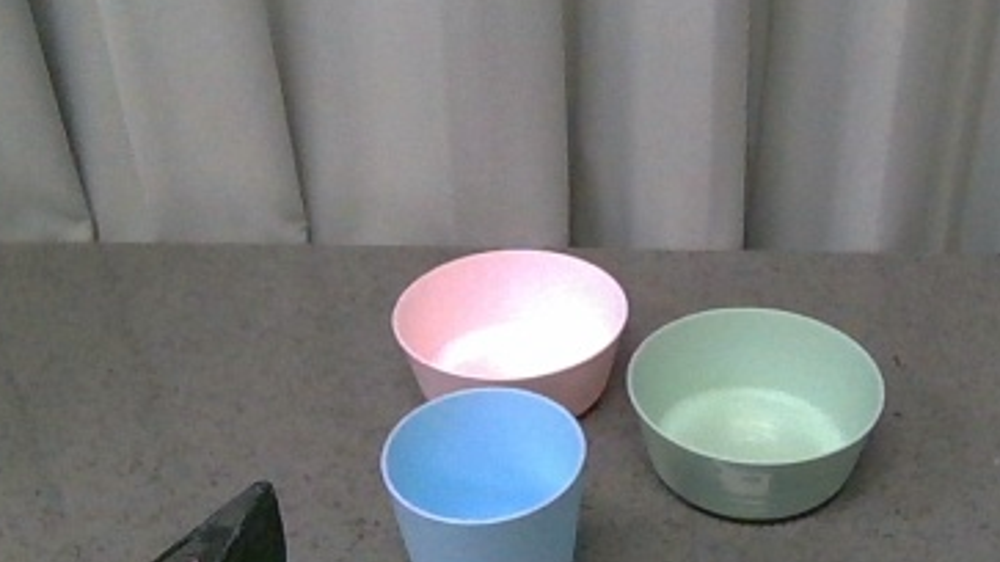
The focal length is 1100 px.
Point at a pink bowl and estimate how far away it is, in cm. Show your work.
Position in the image: (530, 320)
Endpoints: (392, 315), (617, 337)
Span in the image = √((617 - 392)² + (337 - 315)²) = 226 px
Real span ≈ 11.7 cm
Distance = focal length · real span / span in the image = 1100 · 11.7 / 226 = 56.9 cm
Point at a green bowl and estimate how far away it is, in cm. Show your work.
Position in the image: (758, 403)
Endpoints: (640, 414), (880, 414)
Span in the image = 880 - 640 = 240 px
Real span ≈ 11.3 cm
Distance = focal length · real span / span in the image = 1100 · 11.3 / 240 = 51.8 cm
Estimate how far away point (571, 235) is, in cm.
74.5
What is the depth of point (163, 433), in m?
0.552
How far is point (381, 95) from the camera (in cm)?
66.9
